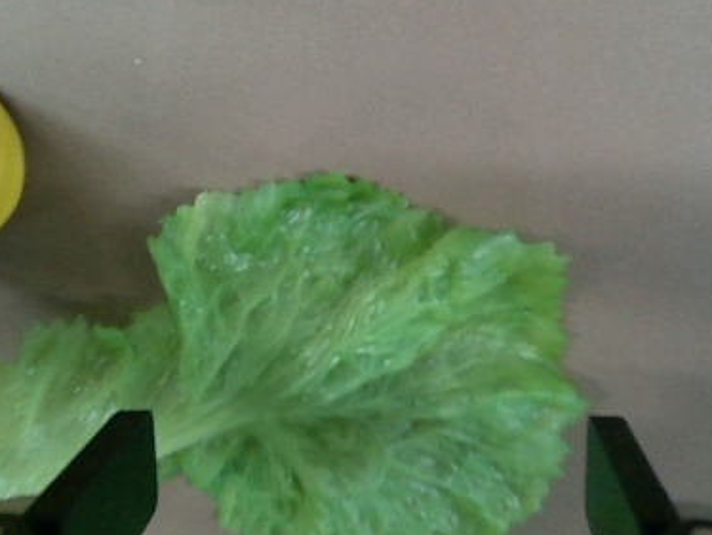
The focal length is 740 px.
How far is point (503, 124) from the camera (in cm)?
19.2
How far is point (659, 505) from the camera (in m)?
0.115
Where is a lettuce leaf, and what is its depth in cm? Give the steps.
Position in the image: (324, 370)
Opposite edges: (11, 361), (582, 409)
Size in pixels = sqrt((582 - 11)**2 + (409 - 361)**2) = 573 px
True size ~ 14.5 cm
Depth = focal length * true size / size in pixels = 740 * 14.5 / 573 = 18.7 cm
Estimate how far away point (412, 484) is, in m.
0.190
